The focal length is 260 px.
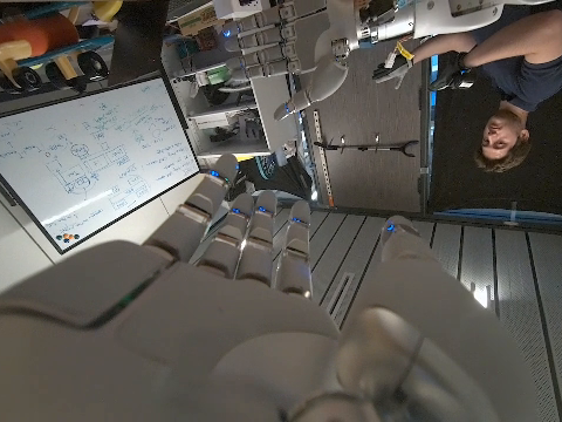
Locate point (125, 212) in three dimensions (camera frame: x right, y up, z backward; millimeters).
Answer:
(-1059, -15, -1911)

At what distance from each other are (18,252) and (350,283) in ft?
6.717

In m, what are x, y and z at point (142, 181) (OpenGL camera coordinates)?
(-0.967, 0.192, -1.946)

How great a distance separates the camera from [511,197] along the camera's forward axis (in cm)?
157.0

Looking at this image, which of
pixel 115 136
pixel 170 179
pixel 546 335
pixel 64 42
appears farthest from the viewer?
pixel 170 179

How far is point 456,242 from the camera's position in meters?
1.680

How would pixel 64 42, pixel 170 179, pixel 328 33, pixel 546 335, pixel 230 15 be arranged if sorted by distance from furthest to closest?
pixel 170 179 → pixel 546 335 → pixel 230 15 → pixel 64 42 → pixel 328 33

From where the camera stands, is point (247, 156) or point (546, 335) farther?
point (247, 156)

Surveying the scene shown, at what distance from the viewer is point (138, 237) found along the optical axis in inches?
84.32

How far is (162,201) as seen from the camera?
221.8 cm

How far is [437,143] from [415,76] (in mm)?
424

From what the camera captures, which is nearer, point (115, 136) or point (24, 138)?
point (24, 138)

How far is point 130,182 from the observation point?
1893 millimetres

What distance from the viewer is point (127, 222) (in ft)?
6.745

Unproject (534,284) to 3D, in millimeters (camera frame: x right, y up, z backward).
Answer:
(1407, -375, -1300)

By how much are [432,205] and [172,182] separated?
78.50 inches

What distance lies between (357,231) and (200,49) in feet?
5.876

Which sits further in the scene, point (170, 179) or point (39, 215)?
point (170, 179)

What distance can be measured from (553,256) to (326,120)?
5.348 ft

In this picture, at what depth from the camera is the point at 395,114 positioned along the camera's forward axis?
165.6 centimetres

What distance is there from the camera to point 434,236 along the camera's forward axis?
1774 millimetres

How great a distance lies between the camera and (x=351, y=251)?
1.898 meters

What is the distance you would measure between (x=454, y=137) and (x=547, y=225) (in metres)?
0.791
